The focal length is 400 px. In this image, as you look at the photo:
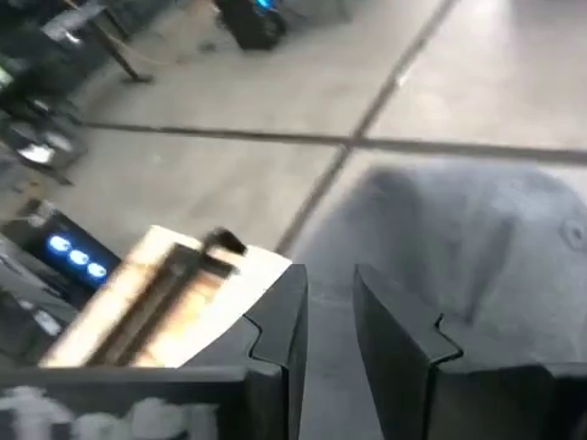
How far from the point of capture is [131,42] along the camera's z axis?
447.2 cm

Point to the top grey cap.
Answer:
(509, 256)

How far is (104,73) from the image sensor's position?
4.343 meters

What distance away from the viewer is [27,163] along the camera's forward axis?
3263mm

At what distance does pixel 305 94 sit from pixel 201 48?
6.607 ft

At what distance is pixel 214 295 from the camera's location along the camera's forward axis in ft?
1.976

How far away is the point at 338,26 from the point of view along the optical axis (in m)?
2.904

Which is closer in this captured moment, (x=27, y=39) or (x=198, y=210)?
(x=198, y=210)

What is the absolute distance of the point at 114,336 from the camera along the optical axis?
618 millimetres

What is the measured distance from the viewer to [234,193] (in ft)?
6.923

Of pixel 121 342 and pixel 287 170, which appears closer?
pixel 121 342

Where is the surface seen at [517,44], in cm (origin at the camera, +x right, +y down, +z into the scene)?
(112.5, -87.9, 194.6)

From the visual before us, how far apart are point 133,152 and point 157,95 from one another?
33.12 inches

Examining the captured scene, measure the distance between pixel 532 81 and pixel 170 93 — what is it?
2.834 m

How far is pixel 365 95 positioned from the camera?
2170 mm

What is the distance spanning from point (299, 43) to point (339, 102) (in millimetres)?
1044

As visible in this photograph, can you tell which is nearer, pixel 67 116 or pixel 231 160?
pixel 231 160

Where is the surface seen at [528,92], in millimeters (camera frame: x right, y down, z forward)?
(1034, -561, 1708)
